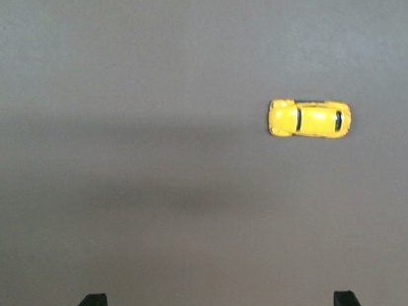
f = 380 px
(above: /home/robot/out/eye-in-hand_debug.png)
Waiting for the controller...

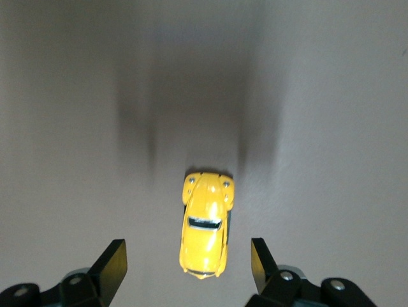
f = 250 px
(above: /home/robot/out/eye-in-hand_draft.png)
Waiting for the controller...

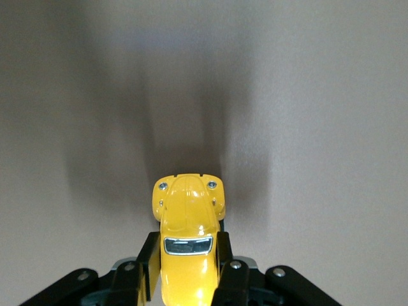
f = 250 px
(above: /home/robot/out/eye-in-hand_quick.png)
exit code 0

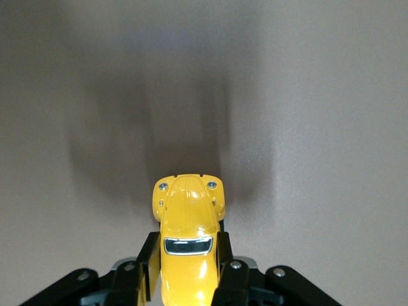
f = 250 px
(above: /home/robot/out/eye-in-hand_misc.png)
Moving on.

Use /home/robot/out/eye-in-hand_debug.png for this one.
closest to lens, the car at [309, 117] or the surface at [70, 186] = car at [309, 117]
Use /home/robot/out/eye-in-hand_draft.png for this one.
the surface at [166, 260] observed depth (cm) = 25.9
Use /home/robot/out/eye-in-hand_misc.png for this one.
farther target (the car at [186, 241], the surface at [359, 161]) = surface at [359, 161]
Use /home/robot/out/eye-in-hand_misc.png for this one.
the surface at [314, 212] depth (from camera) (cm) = 17.3
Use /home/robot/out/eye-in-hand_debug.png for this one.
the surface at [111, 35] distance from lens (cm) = 51.9
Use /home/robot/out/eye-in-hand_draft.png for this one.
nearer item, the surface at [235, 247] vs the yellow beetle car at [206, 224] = yellow beetle car at [206, 224]
